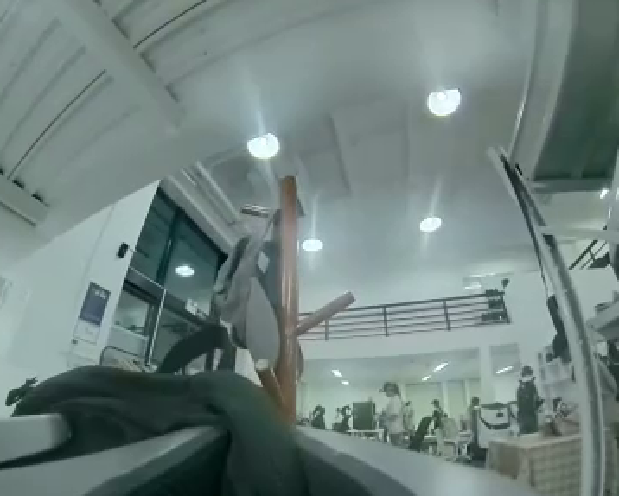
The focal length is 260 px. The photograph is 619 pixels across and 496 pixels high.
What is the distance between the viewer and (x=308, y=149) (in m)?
4.53

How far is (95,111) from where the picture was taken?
4.232ft

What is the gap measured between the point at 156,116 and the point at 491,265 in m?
6.59

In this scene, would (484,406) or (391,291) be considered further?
(391,291)

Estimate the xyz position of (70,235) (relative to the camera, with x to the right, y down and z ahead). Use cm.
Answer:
(-253.7, -25.2, 212.2)

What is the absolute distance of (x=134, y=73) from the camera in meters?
1.08

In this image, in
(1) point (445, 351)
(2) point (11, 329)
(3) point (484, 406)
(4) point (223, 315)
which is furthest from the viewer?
(1) point (445, 351)

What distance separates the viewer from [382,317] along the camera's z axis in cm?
559.9

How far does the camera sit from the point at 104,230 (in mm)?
2585

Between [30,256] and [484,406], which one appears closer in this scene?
[30,256]

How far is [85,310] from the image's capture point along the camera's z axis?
6.934 feet

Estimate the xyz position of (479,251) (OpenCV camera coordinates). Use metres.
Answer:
(3.794, -0.039, 5.581)

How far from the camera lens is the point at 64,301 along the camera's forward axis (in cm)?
189.5

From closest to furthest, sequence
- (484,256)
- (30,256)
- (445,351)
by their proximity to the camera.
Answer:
1. (30,256)
2. (445,351)
3. (484,256)

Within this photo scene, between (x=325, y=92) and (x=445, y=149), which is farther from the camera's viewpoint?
(x=445, y=149)

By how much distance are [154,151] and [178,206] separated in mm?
3323

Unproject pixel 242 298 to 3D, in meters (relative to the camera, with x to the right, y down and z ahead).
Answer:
(-0.085, 0.064, 0.325)

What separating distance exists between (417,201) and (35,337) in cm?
631.0

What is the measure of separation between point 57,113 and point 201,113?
103.8 centimetres

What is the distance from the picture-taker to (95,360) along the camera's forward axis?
206.1 centimetres

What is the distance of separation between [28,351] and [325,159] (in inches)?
195.09

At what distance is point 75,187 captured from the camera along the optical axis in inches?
64.78

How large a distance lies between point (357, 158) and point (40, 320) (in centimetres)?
505.2
